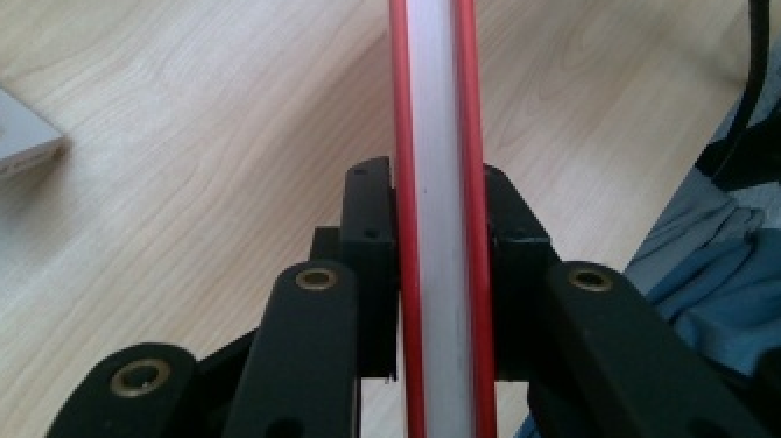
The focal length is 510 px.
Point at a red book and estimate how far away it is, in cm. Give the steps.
Location: (448, 341)
Opposite edges: (398, 195), (484, 191)
Size in the image = sqrt((484 - 398)**2 + (195 - 191)**2) = 86 px
Real size ~ 1.3 cm
Depth = focal length * real size / size in the image = 510 * 1.3 / 86 = 7.7 cm
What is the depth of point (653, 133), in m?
0.37
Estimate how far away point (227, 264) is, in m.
0.28
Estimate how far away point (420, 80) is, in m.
0.08
